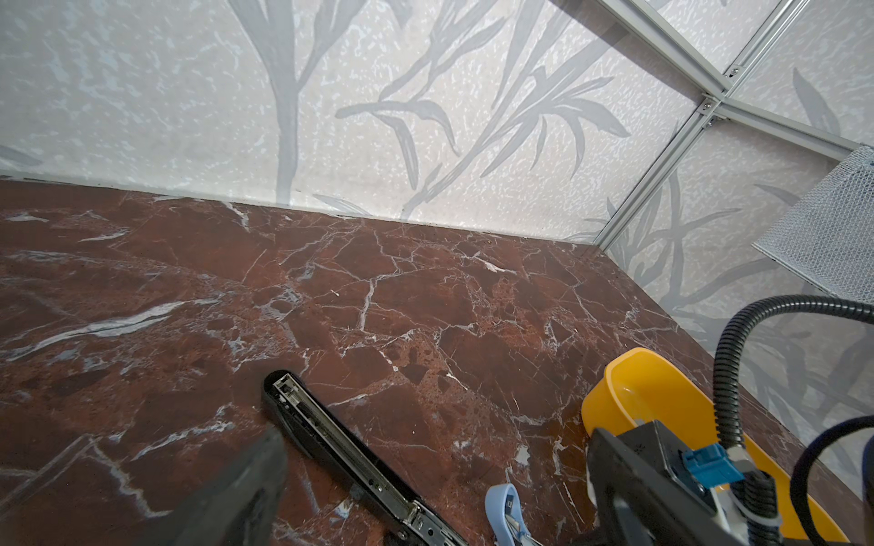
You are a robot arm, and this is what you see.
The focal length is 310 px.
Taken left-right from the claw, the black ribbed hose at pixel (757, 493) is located 145mm right.
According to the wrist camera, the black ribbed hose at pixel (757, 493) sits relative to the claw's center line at 57mm down.
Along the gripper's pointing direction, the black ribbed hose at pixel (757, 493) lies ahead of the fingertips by 18mm.
